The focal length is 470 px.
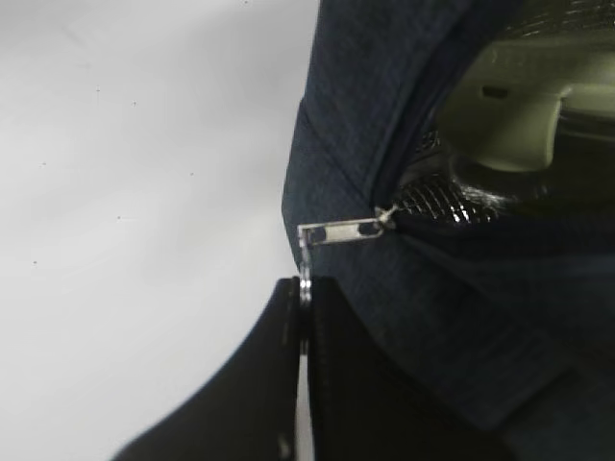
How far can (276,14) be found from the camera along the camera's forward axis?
309mm

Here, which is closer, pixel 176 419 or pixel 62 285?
pixel 176 419

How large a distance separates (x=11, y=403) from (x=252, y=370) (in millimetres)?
153

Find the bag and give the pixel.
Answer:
(351,115)

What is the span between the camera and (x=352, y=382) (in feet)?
0.24

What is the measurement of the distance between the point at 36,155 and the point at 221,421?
0.743ft

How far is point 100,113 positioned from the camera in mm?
259

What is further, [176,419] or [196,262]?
[196,262]

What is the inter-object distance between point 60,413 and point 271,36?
232 mm

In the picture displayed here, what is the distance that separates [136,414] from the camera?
0.592ft

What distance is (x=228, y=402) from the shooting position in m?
0.07

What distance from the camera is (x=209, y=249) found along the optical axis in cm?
21.8

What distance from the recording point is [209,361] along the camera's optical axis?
0.629 feet

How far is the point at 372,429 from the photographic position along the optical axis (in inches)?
2.43

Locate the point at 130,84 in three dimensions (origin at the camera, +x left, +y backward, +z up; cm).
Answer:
(10.3, -27.2, 7.3)

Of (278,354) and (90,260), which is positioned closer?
(278,354)

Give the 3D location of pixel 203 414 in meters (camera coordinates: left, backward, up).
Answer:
(0.015, -0.066, -0.028)

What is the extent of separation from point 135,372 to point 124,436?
0.076 feet

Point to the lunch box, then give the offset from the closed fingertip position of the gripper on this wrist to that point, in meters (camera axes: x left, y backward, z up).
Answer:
[509, 110], offset (-0.067, -0.035, 0.059)
